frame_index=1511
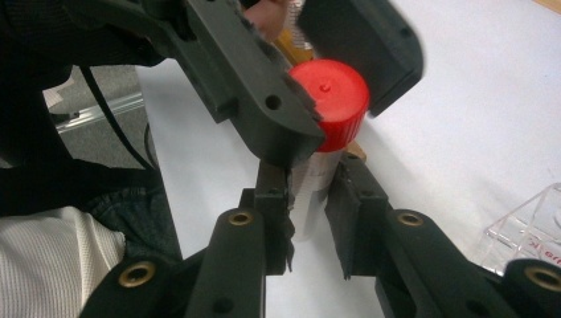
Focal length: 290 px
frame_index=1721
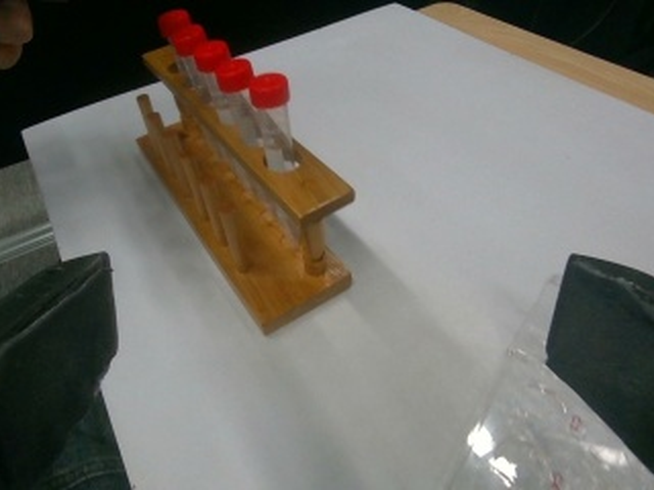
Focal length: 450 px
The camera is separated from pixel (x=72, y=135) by 42.8 cm.
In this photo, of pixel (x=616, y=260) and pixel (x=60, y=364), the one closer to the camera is pixel (x=60, y=364).
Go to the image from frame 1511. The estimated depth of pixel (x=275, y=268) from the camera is 8.2 cm.
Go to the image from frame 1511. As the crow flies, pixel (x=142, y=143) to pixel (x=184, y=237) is 101.4 cm.
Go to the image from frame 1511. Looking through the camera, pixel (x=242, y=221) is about 7.3 cm away.
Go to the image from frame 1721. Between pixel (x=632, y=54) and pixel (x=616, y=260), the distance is 147.7 cm.
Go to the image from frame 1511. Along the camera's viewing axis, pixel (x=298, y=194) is 9.6 cm out.
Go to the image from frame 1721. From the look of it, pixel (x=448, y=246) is 32.3 cm from the camera.
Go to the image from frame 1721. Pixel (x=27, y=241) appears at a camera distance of 119.9 cm.
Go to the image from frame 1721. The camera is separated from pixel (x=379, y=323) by 28.1 cm.
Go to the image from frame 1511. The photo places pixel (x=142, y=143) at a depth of 112.1 cm.
